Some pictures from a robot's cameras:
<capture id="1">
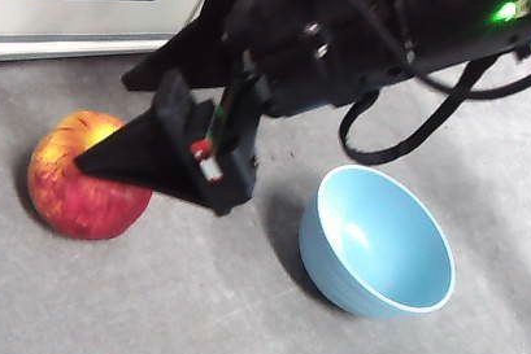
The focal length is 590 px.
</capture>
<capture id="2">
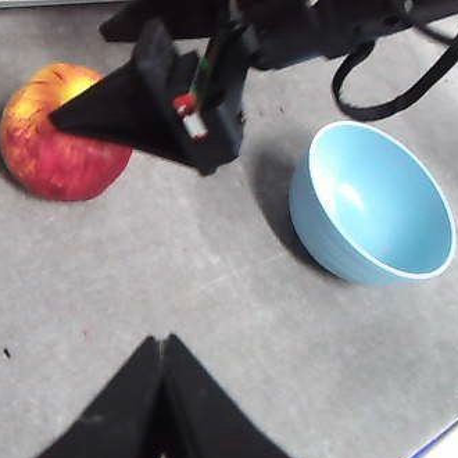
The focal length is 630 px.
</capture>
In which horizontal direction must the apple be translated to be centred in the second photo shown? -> Right
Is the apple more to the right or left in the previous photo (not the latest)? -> Left
